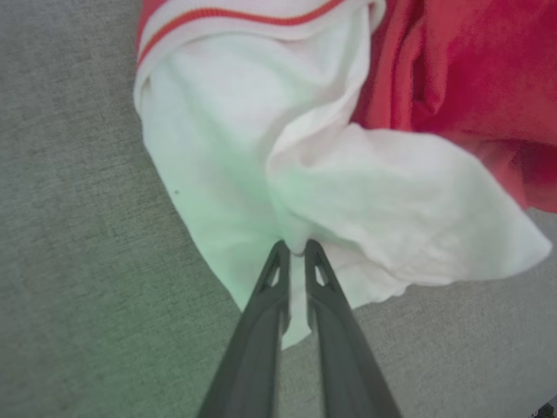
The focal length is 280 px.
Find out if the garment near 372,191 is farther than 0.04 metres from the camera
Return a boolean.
True

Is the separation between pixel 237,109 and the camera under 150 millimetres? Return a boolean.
True

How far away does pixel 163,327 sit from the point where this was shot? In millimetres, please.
111 millimetres

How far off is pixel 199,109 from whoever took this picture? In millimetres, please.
81 millimetres

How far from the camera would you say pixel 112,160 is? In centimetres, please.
11.2 centimetres

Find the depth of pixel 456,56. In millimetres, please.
67 millimetres

